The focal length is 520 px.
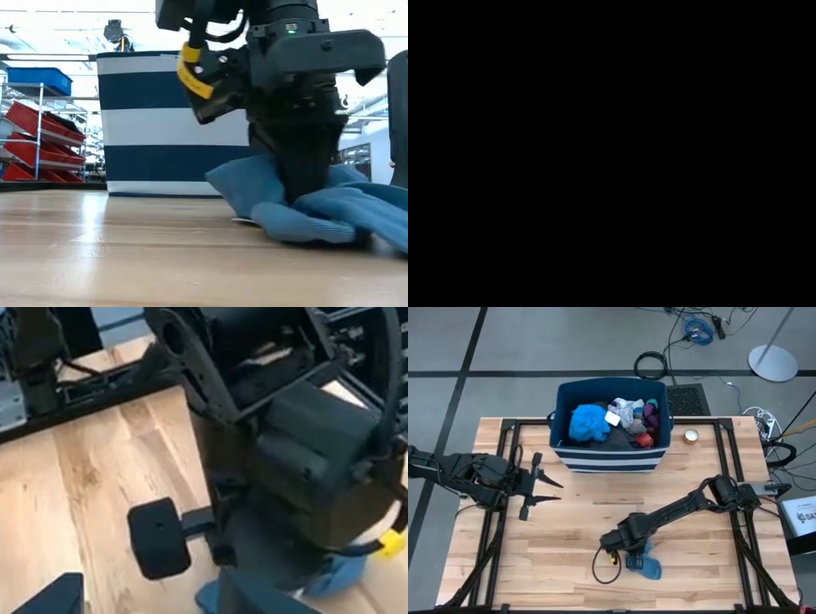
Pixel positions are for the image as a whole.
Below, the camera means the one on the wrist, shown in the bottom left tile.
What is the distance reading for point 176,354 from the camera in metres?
0.30

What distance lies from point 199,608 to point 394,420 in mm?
252

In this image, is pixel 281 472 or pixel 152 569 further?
pixel 152 569

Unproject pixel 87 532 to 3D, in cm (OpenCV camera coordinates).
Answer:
(-12.7, 7.8, 55.8)

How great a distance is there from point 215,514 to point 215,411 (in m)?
0.11

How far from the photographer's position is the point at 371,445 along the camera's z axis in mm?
280

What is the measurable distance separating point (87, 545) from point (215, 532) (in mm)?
195

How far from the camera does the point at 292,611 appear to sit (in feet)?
0.28

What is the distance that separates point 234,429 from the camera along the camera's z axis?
0.32 metres

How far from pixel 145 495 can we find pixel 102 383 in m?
0.25

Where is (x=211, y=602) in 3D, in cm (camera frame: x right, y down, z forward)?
(0.6, 11.9, 43.9)

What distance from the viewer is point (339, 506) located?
28.2 centimetres

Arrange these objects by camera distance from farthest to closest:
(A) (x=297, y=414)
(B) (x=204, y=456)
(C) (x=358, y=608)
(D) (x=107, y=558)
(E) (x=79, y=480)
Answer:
1. (E) (x=79, y=480)
2. (D) (x=107, y=558)
3. (C) (x=358, y=608)
4. (B) (x=204, y=456)
5. (A) (x=297, y=414)

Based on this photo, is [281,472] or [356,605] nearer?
[281,472]

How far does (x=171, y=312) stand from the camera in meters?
0.29

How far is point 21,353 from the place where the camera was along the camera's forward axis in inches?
24.65

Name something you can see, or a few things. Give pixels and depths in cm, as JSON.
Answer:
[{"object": "sock", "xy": [342, 579], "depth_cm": 46.1}]

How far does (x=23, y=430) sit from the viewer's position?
2.361 feet
